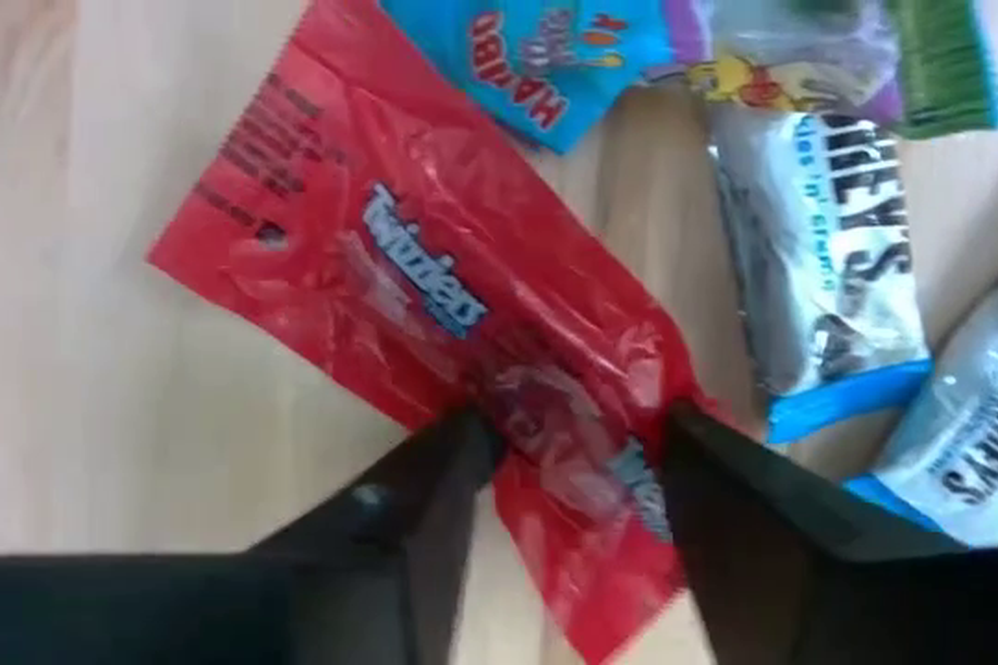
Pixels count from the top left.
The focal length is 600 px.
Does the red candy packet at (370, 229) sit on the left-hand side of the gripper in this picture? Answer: Yes
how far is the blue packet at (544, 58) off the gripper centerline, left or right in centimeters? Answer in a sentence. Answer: Measured left/right from the fingertips, the blue packet at (544, 58) sits 0.7 cm left.
